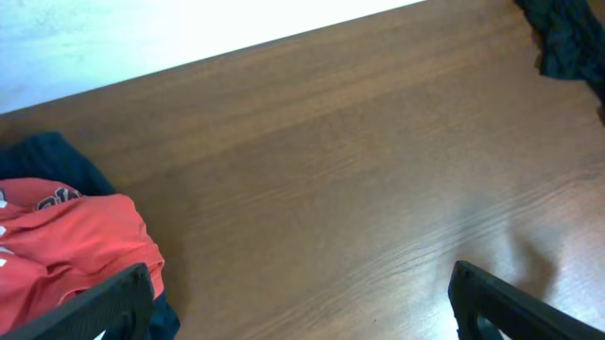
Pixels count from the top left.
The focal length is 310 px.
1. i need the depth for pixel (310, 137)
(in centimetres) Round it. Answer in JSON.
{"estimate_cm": 47}
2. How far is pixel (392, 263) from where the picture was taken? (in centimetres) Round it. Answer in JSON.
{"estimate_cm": 45}
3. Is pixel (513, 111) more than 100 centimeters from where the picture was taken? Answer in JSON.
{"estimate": false}
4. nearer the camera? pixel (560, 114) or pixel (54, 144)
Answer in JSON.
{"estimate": "pixel (54, 144)"}
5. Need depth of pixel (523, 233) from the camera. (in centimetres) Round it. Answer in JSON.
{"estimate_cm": 49}
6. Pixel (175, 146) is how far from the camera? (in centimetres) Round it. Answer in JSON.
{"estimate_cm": 43}
